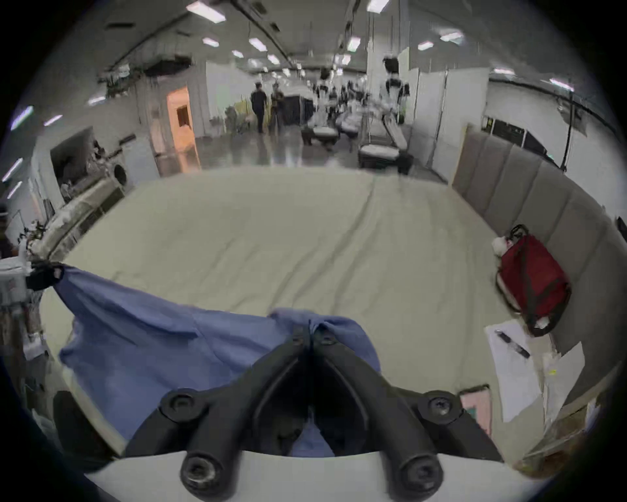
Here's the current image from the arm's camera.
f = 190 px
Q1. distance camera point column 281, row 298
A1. about 31.2 centimetres

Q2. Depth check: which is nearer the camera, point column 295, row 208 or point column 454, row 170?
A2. point column 295, row 208

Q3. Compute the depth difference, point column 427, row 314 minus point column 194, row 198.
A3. about -33.8 centimetres

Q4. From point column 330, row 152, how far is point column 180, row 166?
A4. about 309.0 centimetres

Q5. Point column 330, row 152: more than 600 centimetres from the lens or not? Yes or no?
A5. no

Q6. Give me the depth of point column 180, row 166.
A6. about 296.1 centimetres

